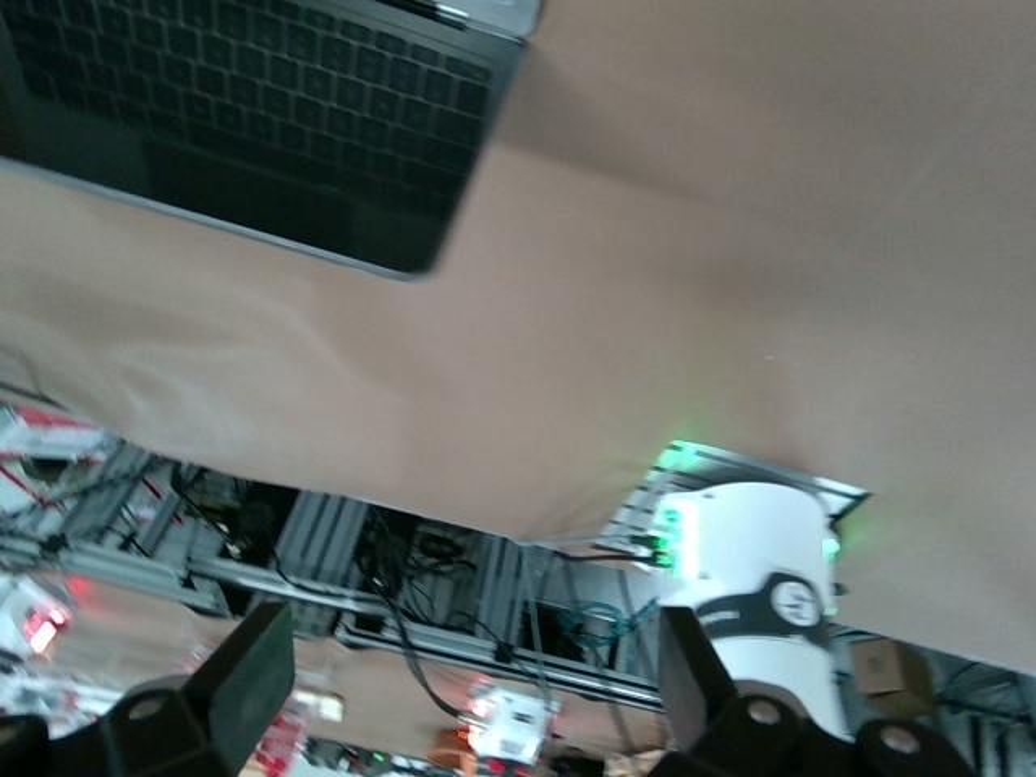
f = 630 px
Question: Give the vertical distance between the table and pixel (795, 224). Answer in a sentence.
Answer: It's 0.0 centimetres up.

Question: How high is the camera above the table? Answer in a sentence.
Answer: It's 35.0 centimetres up.

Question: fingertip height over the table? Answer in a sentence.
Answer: The drop is 29.1 centimetres.

